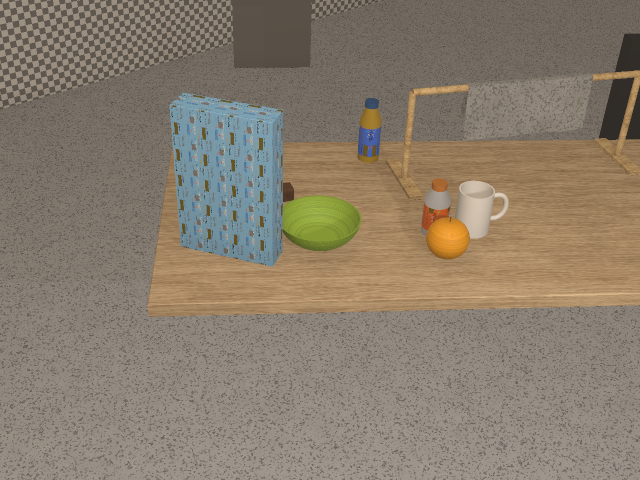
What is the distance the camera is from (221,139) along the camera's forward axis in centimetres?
144.1

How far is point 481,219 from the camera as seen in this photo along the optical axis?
64.37 inches

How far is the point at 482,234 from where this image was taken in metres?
1.659

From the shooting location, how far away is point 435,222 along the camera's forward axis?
5.182 feet

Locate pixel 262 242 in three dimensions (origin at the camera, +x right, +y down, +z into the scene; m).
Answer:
(-0.106, 0.005, 1.538)

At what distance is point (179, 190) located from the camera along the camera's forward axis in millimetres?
1532

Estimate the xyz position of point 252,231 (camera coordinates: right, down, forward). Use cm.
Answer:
(-12.4, -1.6, 153.1)

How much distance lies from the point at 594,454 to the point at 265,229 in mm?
1271

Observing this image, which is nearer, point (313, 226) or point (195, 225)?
point (195, 225)

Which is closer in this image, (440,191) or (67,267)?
(440,191)

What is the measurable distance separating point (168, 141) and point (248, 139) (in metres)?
2.288

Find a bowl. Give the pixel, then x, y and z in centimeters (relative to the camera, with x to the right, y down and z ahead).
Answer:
[320, 222], at (0.1, -3.5, 167.6)

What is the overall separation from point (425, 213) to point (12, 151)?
95.68 inches

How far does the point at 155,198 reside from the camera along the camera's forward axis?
3.252 meters

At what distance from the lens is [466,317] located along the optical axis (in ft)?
8.914

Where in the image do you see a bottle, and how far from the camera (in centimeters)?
(435, 204), 161.0 centimeters

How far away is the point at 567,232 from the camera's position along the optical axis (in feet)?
5.535

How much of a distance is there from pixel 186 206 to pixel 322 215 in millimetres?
285
